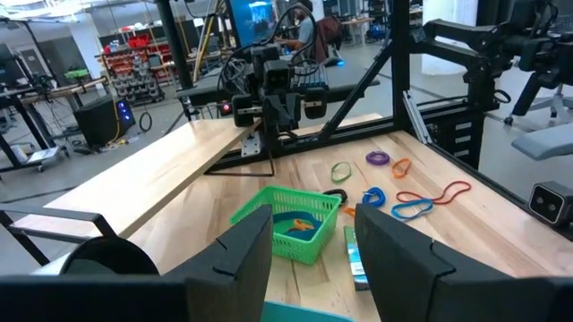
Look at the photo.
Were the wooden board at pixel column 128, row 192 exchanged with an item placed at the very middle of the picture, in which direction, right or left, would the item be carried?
left

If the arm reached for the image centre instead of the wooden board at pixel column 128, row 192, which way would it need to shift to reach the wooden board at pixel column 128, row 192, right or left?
left

